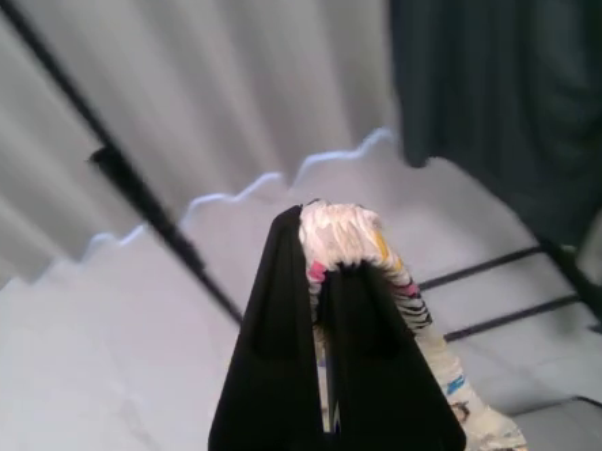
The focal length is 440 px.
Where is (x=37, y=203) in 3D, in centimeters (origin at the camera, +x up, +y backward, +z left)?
(6.8, -128.7, 80.7)

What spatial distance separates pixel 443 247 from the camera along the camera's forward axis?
115.6cm

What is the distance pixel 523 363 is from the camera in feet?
3.12

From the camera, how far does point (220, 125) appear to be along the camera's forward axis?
125.9cm

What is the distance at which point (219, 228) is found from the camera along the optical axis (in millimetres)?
1386

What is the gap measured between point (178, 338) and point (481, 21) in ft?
3.33

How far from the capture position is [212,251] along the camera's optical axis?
134.2 centimetres

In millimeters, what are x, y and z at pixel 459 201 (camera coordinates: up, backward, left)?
(63, -1228, -430)

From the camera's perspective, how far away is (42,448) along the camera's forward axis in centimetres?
107.9

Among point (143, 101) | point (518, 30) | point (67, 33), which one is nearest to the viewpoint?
point (518, 30)

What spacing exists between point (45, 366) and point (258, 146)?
2.990 ft

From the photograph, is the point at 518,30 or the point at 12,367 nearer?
the point at 518,30

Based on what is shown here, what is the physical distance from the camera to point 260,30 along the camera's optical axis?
1086mm

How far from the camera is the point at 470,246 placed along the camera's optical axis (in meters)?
1.14

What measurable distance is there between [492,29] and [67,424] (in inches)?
50.10

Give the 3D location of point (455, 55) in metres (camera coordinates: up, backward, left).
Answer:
(0.232, -0.615, -0.209)

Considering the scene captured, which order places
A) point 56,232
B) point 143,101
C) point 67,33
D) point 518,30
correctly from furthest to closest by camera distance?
point 56,232 > point 143,101 > point 67,33 > point 518,30

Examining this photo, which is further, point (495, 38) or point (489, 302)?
point (489, 302)

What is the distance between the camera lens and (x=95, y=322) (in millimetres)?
1281

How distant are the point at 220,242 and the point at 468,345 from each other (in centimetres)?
74.8

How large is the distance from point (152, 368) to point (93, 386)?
18.1 cm

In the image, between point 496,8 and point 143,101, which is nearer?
point 496,8

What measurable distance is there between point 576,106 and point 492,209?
686mm
